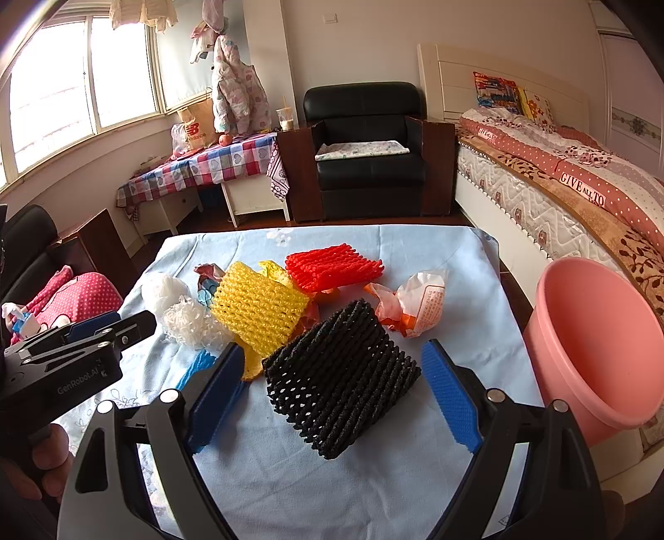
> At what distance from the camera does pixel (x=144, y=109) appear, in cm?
145.4 cm
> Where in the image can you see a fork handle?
Can't see any fork handle
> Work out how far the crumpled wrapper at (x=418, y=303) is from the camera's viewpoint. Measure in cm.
20.2 cm
